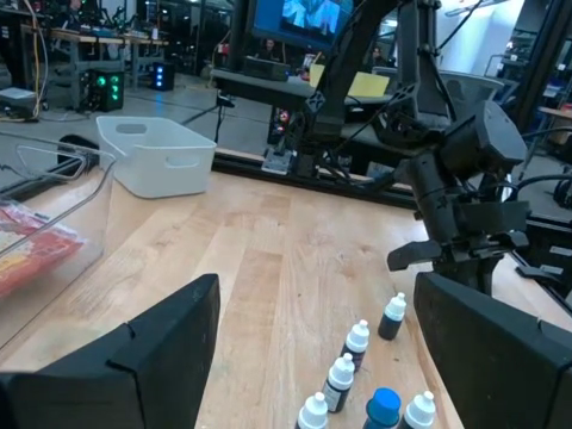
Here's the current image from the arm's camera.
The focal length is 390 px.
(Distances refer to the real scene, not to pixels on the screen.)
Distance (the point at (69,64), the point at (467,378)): 555.9cm
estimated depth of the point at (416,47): 49.5cm
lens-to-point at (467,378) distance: 8.2cm
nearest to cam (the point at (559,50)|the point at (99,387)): the point at (99,387)
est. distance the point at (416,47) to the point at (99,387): 54.0cm
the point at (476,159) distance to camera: 40.7cm
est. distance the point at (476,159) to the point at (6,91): 502.2cm
